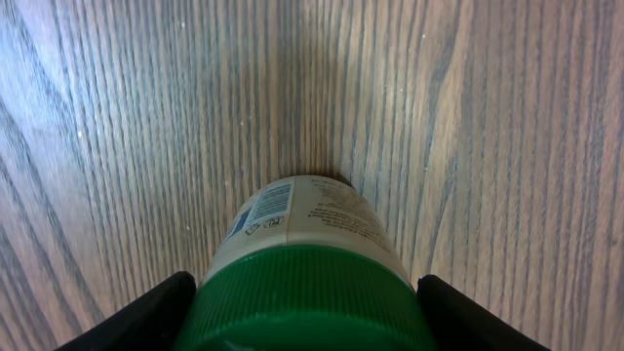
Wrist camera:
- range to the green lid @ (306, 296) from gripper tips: 33mm.
